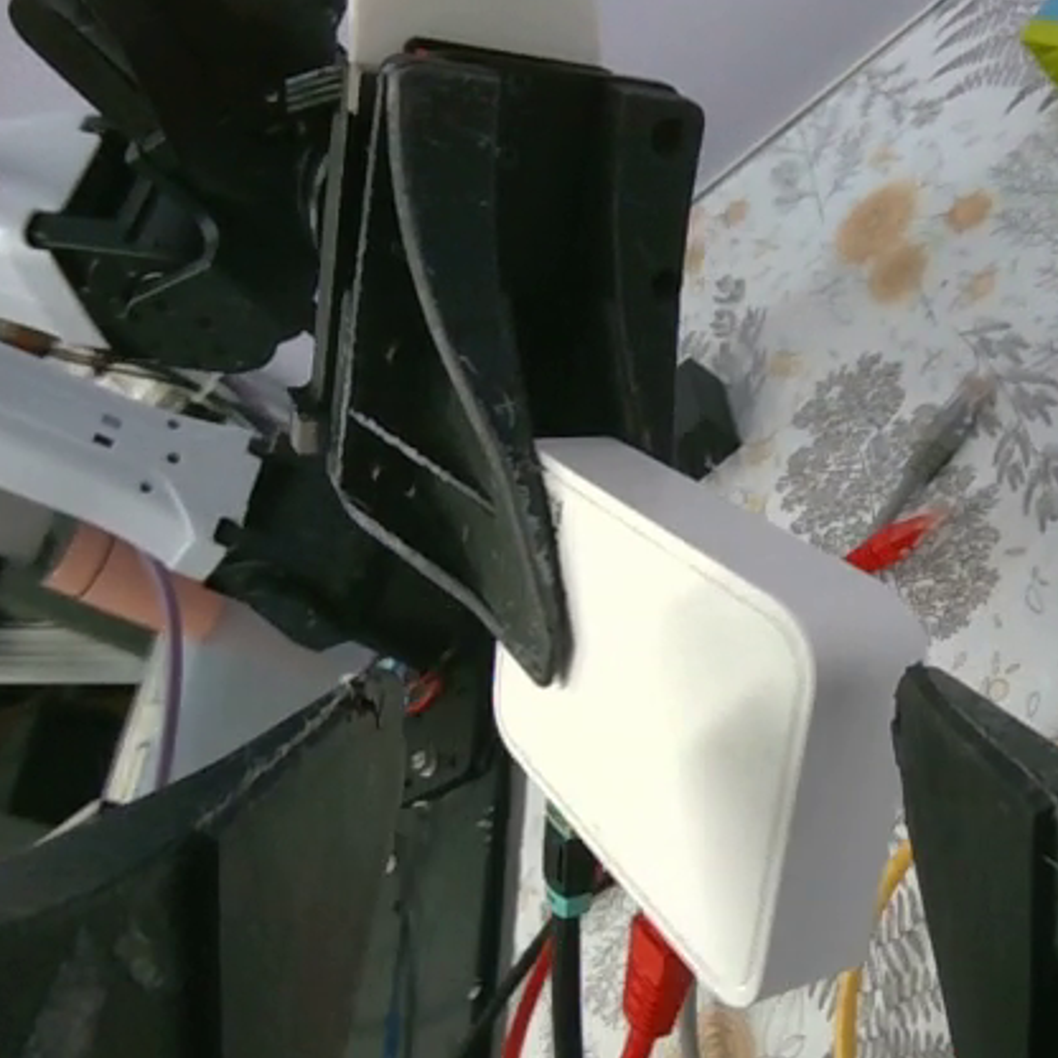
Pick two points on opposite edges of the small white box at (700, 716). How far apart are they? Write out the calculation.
True span: about 7.1 cm
Edges: (659, 927), (741, 510)
Apparent span = sqrt((741 - 659)^2 + (927 - 510)^2) = 425 px
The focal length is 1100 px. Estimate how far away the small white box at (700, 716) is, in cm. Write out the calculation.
Depth = focal length * true span / apparent span = 1100 * 7.1 / 425 = 18.4 cm
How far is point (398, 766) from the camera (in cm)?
14.1
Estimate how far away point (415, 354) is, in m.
0.24
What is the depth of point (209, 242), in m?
0.32
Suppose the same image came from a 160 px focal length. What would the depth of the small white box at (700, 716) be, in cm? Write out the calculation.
Depth = focal length * true span / apparent span = 160 * 7.1 / 425 = 2.7 cm
